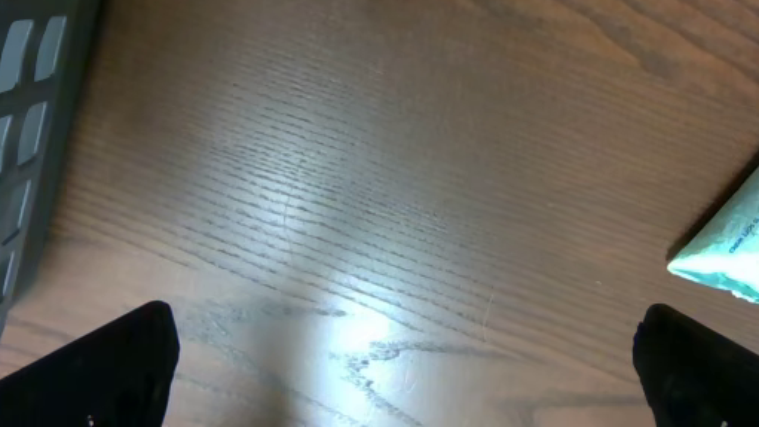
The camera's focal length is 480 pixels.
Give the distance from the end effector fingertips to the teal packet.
~23.3 cm

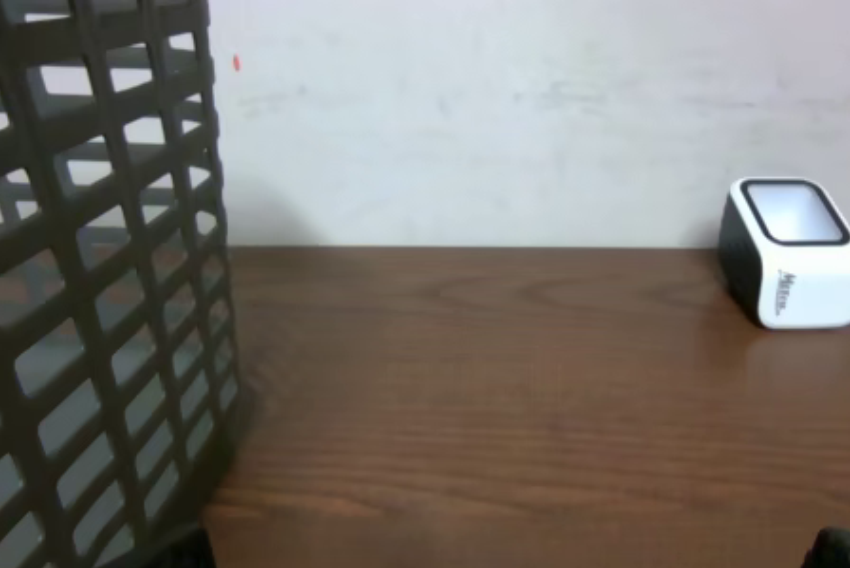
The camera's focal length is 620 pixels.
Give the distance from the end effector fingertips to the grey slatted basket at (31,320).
~15.7 cm

